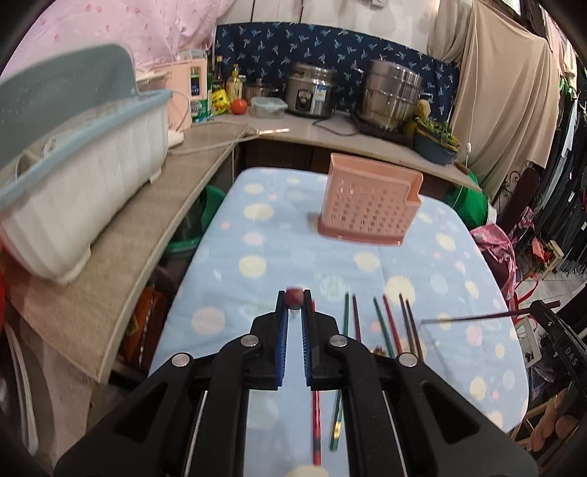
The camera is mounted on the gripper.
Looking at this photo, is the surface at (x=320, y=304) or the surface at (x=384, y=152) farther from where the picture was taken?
The surface at (x=384, y=152) is deeper.
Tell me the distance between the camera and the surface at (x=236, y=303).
That's 31.0 cm.
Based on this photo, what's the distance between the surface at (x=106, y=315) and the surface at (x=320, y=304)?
Estimated: 29.8 cm.
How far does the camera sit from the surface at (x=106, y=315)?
18.9 cm from the camera.
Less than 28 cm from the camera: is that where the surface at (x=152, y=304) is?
No
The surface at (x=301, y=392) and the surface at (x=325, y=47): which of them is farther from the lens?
My answer is the surface at (x=325, y=47).
